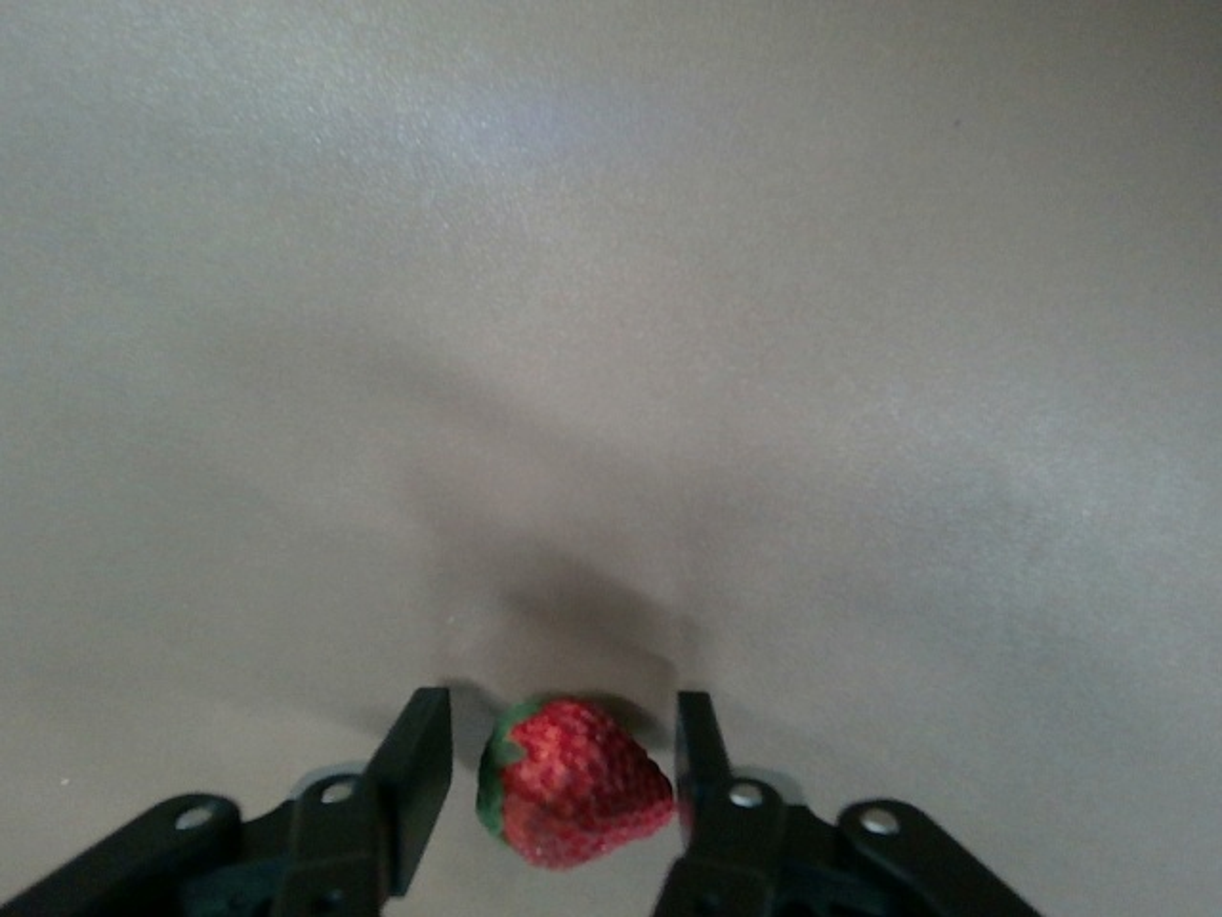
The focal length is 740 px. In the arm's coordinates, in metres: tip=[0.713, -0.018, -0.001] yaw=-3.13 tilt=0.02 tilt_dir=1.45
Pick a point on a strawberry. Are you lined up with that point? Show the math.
Strawberry: pixel (569, 788)
Where the gripper would land: (567, 730)
Gap right in the picture ≈ 0.002 m
Gap up in the picture ≈ 0.000 m
Picture right, in the arm's axes = (cos(yaw), sin(yaw)) = (cos(-3.13), sin(-3.13)) = (-1.000, -0.012)
Picture up, in the arm's axes = (-sin(yaw), cos(yaw)) = (0.012, -1.000)
Move = gap right · picture right + gap up · picture up = 0.002 · (-1.000, -0.012) + 0.000 · (0.012, -1.000) = (-0.002, 0.000) m
Target = tip + move = (0.713, -0.018) + (-0.002, 0.000) = (0.711, -0.018) m
Distance to move = √((-0.002)² + 0.000²) = 0.002 m
Lined up (within 0.02 m)? 0.002 < 0.02, so yes
